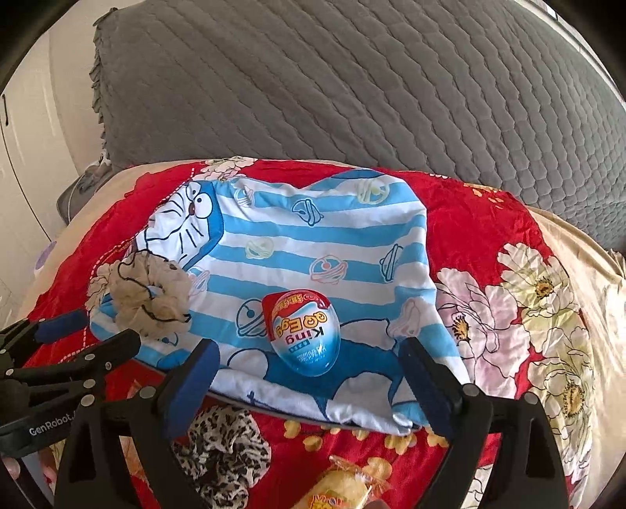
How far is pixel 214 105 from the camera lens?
0.40m

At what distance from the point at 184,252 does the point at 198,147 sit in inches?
14.01

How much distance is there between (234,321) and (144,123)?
23.49 inches

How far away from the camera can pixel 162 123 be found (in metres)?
0.42

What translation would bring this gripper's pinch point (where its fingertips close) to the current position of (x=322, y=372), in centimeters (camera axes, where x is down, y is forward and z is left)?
(3.3, 3.0, -0.7)

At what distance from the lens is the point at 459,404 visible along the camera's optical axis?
0.06 m

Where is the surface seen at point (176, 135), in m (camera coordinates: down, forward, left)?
(-0.334, 0.442, 0.325)

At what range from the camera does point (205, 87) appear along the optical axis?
365 mm

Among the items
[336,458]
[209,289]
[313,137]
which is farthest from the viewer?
[313,137]

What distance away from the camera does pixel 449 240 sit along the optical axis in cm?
25.6

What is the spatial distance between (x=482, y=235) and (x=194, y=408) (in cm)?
33.9

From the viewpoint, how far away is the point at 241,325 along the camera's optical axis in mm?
207

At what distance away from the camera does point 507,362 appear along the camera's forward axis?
0.15 meters

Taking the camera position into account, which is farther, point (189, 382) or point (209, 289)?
point (209, 289)

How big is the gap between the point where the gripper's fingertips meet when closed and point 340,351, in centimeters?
6.5

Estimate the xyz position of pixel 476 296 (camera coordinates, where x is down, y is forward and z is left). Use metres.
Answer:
(0.023, 0.206, -0.171)

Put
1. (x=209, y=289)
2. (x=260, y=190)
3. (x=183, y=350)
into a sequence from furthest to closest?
1. (x=260, y=190)
2. (x=209, y=289)
3. (x=183, y=350)

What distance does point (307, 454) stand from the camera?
0.460 ft

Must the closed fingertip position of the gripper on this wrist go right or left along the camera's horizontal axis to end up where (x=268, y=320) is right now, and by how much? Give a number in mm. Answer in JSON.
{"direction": "left", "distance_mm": 34}

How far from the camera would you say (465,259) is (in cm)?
23.6

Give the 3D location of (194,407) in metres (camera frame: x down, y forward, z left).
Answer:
(0.054, 0.078, 0.047)

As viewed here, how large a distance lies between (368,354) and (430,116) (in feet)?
1.45

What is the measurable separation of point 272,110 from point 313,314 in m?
0.43

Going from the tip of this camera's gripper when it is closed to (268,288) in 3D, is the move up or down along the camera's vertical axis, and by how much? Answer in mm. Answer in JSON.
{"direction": "up", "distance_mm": 23}

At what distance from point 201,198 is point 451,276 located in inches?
12.33

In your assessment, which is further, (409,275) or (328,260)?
(328,260)
